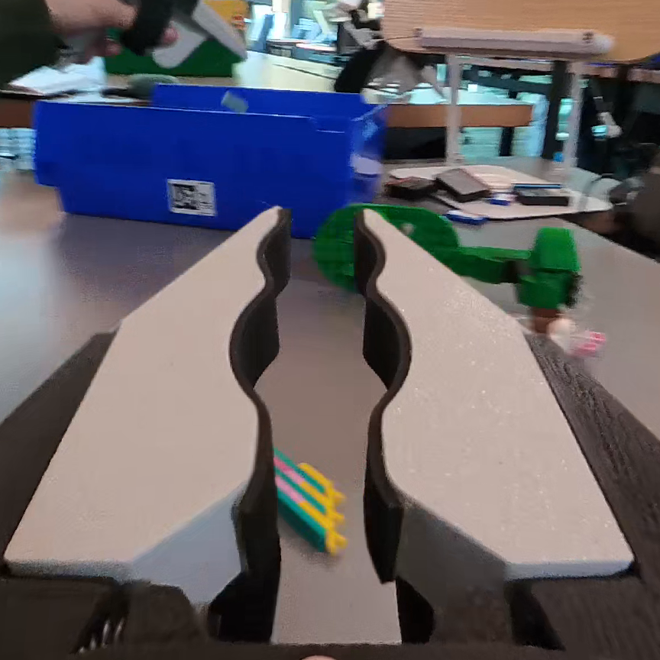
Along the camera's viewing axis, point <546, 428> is 8.1 centimetres out.
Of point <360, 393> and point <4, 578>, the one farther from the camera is point <360, 393>.
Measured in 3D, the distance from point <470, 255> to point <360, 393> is 13.0 centimetres.
